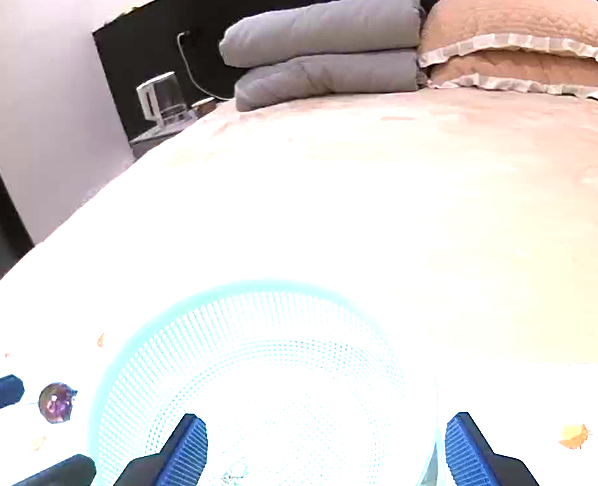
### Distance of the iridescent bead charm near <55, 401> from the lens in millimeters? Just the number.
304

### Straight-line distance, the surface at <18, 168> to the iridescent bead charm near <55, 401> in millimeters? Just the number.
1672

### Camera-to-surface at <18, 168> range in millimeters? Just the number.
1500

